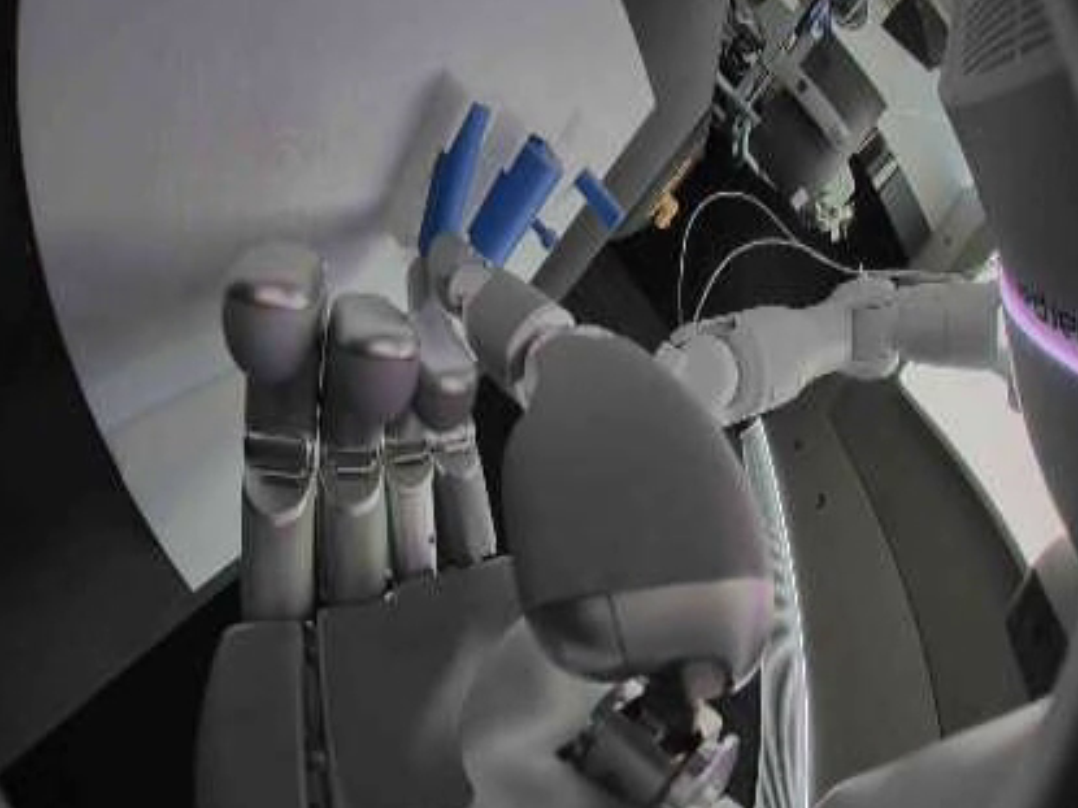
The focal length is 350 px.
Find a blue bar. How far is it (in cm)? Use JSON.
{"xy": [523, 190], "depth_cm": 14.4}
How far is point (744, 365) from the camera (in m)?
0.362
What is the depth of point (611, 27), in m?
0.145
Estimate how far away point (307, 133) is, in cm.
8.0
